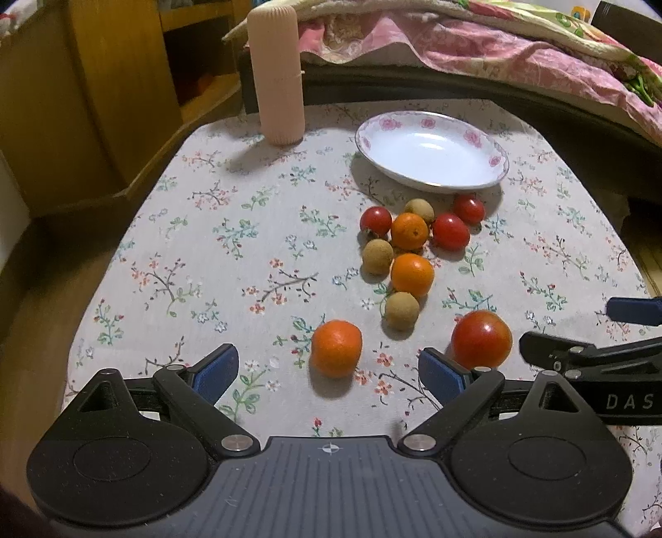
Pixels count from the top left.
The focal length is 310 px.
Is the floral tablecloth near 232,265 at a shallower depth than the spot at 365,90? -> Yes.
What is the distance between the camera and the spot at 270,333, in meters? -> Approximately 0.214 m.
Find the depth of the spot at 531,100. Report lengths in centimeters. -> Approximately 38.1 cm.
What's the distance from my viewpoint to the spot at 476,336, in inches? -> Approximately 6.8 in.
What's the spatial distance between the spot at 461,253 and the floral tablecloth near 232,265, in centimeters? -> Approximately 19.9 cm.
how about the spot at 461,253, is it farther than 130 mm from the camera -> Yes.
